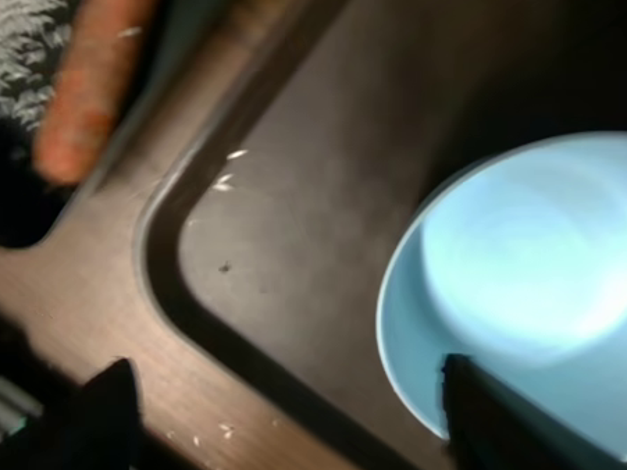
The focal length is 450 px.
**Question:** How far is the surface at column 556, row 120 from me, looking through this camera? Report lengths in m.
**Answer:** 0.173 m

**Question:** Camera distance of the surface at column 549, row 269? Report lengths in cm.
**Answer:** 18.5 cm

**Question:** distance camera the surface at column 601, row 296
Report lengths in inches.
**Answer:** 7.1 in

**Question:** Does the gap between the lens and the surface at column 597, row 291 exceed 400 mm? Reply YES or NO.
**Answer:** NO

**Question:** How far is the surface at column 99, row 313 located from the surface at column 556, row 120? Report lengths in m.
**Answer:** 0.216 m

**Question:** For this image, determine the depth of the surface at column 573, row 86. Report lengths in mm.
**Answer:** 169 mm

